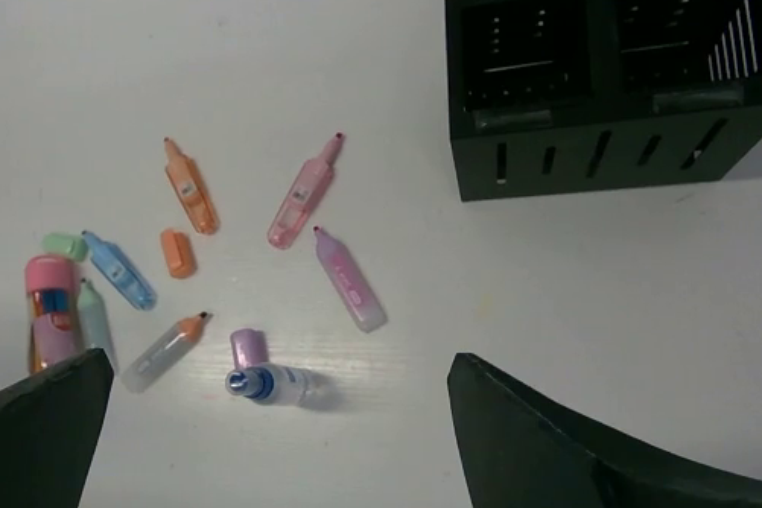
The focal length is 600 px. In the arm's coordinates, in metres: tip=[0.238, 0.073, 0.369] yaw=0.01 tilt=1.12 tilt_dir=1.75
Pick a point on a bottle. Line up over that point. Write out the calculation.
Bottle: pixel (274, 384)
Where the gripper would land: (441, 407)
Error right in the picture: about -0.107 m
Error up in the picture: about 0.015 m
Picture right, in the arm's axes = (cos(yaw), sin(yaw)) = (cos(0.01), sin(0.01)) = (1.000, 0.010)
Picture up, in the arm's axes = (-sin(yaw), cos(yaw)) = (-0.010, 1.000)
Move = error right * picture right + error up * picture up = -0.107 * (1.000, 0.010) + 0.015 * (-0.010, 1.000) = (-0.107, 0.014) m
Target = tip + move = (0.238, 0.073) + (-0.107, 0.014) = (0.131, 0.087) m
Distance to move = sqrt((-0.107)^2 + 0.014^2) = 0.108 m
Lined up already (within 0.02 m)? 0.108 >= 0.02, so no
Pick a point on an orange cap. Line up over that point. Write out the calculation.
Orange cap: pixel (177, 253)
Where the gripper would land: (441, 407)
Error right in the picture: about -0.233 m
Error up in the picture: about 0.142 m
Picture right, in the arm's axes = (cos(yaw), sin(yaw)) = (cos(0.01), sin(0.01)) = (1.000, 0.010)
Picture up, in the arm's axes = (-sin(yaw), cos(yaw)) = (-0.010, 1.000)
Move = error right * picture right + error up * picture up = -0.233 * (1.000, 0.010) + 0.142 * (-0.010, 1.000) = (-0.234, 0.140) m
Target = tip + move = (0.238, 0.073) + (-0.234, 0.140) = (0.004, 0.213) m
Distance to move = sqrt((-0.234)^2 + 0.140^2) = 0.273 m
Lined up already (within 0.02 m)? 0.273 >= 0.02, so no
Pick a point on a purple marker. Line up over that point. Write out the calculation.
Purple marker: pixel (347, 279)
Where the gripper would land: (441, 407)
Error right in the picture: about -0.072 m
Error up in the picture: about 0.108 m
Picture right, in the arm's axes = (cos(yaw), sin(yaw)) = (cos(0.01), sin(0.01)) = (1.000, 0.010)
Picture up, in the arm's axes = (-sin(yaw), cos(yaw)) = (-0.010, 1.000)
Move = error right * picture right + error up * picture up = -0.072 * (1.000, 0.010) + 0.108 * (-0.010, 1.000) = (-0.073, 0.107) m
Target = tip + move = (0.238, 0.073) + (-0.073, 0.107) = (0.165, 0.180) m
Distance to move = sqrt((-0.073)^2 + 0.107^2) = 0.130 m
Lined up already (within 0.02 m)? 0.130 >= 0.02, so no
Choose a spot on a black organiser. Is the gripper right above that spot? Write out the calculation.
Black organiser: pixel (606, 81)
Where the gripper would land: (441, 407)
Error right in the picture: about 0.121 m
Error up in the picture: about 0.187 m
Picture right, in the arm's axes = (cos(yaw), sin(yaw)) = (cos(0.01), sin(0.01)) = (1.000, 0.010)
Picture up, in the arm's axes = (-sin(yaw), cos(yaw)) = (-0.010, 1.000)
Move = error right * picture right + error up * picture up = 0.121 * (1.000, 0.010) + 0.187 * (-0.010, 1.000) = (0.119, 0.188) m
Target = tip + move = (0.238, 0.073) + (0.119, 0.188) = (0.357, 0.261) m
Distance to move = sqrt(0.119^2 + 0.188^2) = 0.222 m
Lined up (within 0.02 m)? 0.222 >= 0.02, so no
